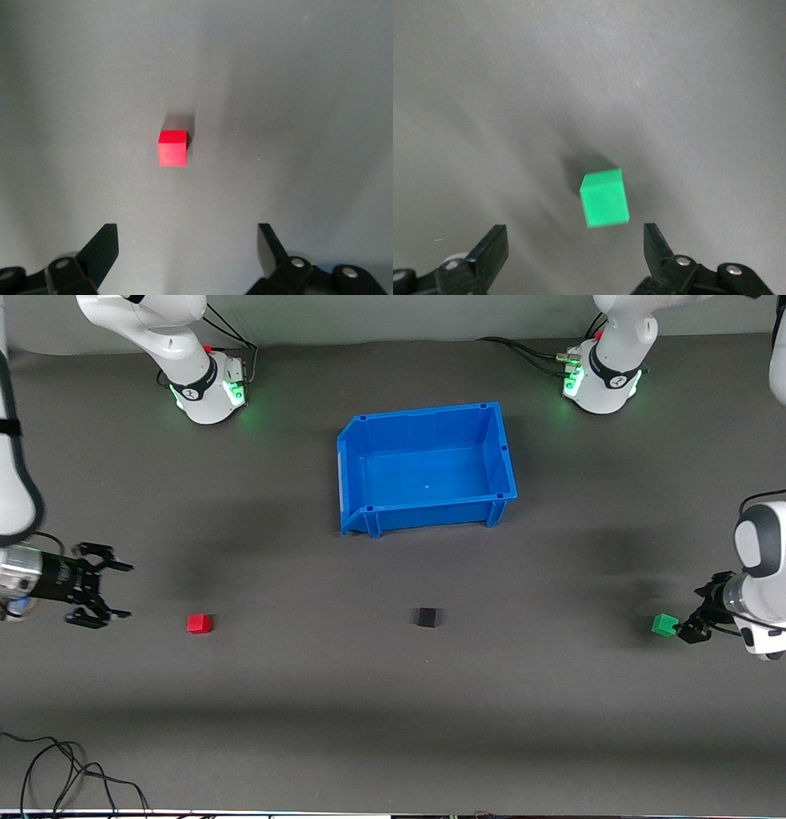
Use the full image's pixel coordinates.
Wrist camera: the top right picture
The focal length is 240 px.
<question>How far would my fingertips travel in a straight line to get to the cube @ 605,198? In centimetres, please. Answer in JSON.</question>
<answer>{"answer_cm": 4.1}</answer>
